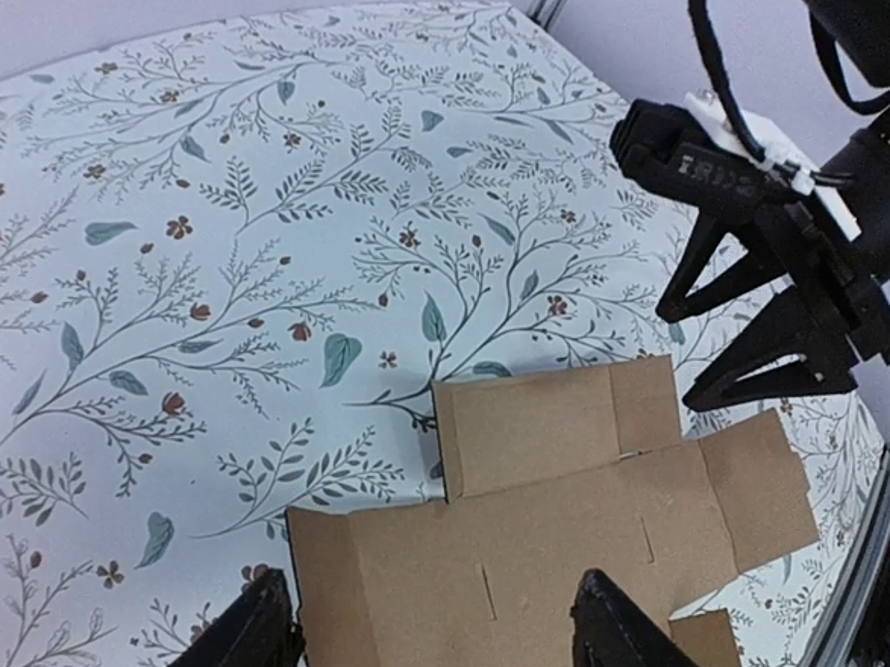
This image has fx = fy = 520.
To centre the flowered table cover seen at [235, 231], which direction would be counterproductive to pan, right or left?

right

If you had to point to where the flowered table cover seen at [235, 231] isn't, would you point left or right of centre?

right

